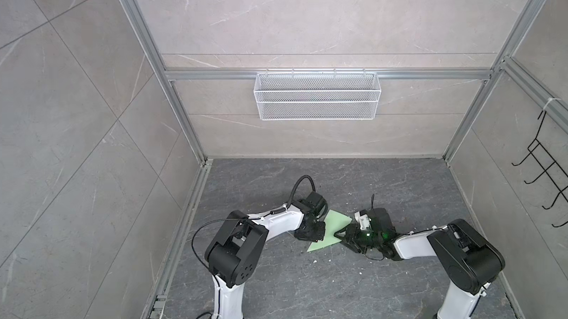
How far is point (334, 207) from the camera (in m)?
1.055
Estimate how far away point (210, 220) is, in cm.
101.5
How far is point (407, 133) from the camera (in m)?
1.183
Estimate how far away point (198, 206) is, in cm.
106.6
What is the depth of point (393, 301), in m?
0.824
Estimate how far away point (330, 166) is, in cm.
120.4
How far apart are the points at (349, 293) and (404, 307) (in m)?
0.175
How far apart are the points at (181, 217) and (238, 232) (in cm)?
65.0
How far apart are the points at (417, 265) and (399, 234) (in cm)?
19.6
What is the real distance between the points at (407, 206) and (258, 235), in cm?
73.9
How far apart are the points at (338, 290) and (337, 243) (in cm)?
16.1
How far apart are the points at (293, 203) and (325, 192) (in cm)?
40.0
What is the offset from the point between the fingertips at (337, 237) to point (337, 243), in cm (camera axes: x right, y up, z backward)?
0.0, -2.3, -0.2
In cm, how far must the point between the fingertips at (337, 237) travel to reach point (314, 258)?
11.2
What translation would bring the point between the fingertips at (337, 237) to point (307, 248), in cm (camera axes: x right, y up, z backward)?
-10.9, -3.7, 0.8
